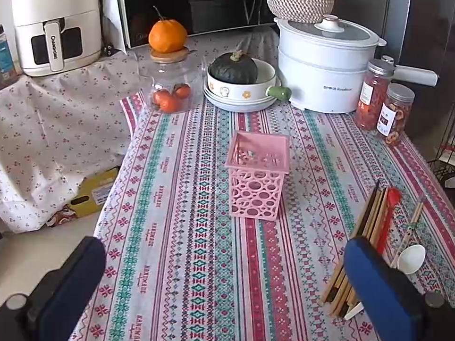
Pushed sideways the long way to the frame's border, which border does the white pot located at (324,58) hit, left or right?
Left
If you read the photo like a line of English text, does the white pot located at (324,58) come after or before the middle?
After
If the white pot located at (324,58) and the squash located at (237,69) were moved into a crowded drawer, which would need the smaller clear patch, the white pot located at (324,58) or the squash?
The squash
